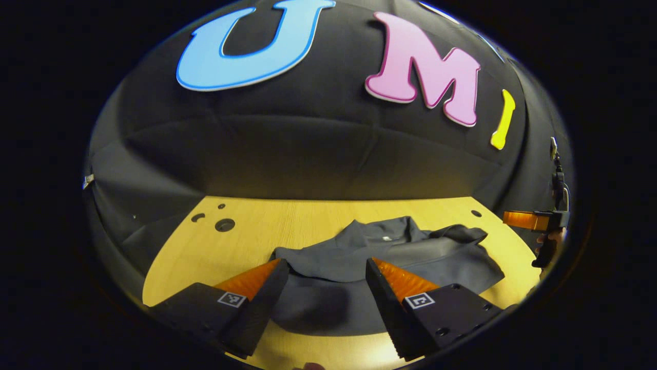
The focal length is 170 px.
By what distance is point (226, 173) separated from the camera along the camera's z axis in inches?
14.11

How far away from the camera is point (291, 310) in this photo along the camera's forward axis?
169mm

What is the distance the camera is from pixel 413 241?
0.992 feet

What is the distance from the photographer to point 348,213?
0.43 meters

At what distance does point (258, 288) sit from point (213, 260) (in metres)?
0.25

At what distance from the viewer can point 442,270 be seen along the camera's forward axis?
22.4cm

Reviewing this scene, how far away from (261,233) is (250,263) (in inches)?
3.62

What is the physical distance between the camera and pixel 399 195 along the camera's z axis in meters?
0.47

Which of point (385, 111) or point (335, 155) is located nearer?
point (385, 111)

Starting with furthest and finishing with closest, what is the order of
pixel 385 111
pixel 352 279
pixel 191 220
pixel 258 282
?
pixel 191 220 > pixel 385 111 > pixel 352 279 > pixel 258 282

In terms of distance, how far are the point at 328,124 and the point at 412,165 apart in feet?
0.81

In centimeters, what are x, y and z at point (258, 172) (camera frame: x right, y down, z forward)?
(-16.6, -4.4, 36.6)

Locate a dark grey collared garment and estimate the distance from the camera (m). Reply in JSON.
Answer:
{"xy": [380, 254], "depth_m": 0.285}

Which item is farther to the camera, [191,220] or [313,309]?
[191,220]

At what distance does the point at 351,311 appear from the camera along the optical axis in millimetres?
174

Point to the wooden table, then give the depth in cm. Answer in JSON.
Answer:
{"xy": [287, 218], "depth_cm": 39.4}

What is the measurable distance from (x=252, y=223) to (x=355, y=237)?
0.796ft

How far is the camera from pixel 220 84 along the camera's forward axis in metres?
0.20

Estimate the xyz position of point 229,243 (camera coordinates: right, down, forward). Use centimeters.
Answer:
(-21.4, 13.5, 29.3)
